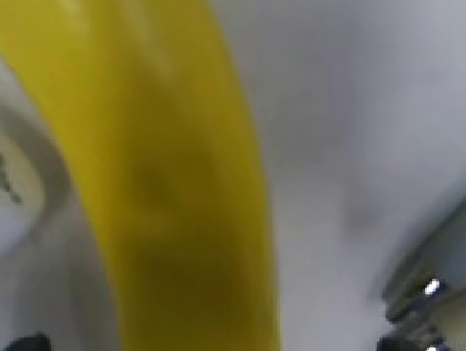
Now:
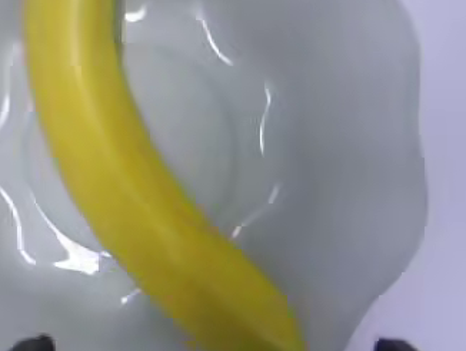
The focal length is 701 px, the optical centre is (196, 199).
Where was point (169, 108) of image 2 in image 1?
out of view
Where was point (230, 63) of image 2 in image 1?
out of view
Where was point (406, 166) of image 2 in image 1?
out of view
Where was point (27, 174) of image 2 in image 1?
out of view
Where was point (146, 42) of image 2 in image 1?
out of view
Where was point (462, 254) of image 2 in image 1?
out of view
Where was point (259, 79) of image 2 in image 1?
out of view
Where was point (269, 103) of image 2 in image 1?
out of view
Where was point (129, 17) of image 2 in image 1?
out of view
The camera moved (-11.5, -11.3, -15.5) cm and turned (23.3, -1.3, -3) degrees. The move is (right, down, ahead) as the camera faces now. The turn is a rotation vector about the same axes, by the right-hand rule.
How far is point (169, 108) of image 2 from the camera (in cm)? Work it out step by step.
Same point in image 1: out of view, so can't triangulate
Depth by eye ≈ 28.6 cm
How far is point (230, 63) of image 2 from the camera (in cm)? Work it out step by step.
Same point in image 1: out of view, so can't triangulate
Depth by eye ≈ 28.2 cm
